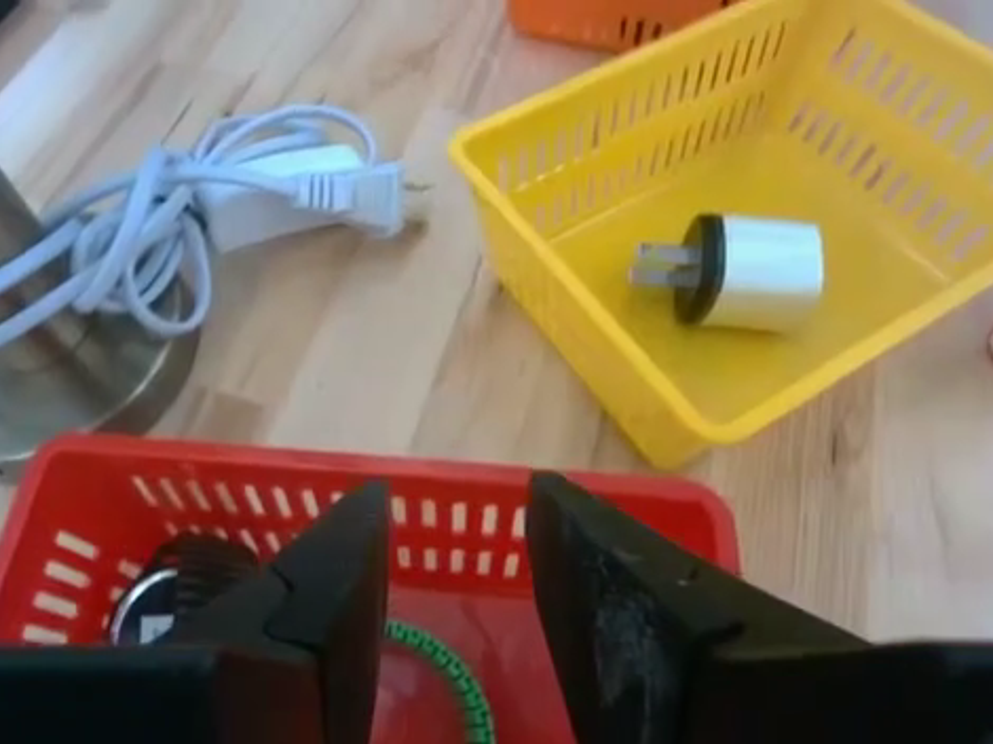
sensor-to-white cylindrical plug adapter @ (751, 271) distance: 19.8 centimetres.
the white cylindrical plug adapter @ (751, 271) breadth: 3.4 centimetres.
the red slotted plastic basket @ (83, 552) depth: 16.3 centimetres.
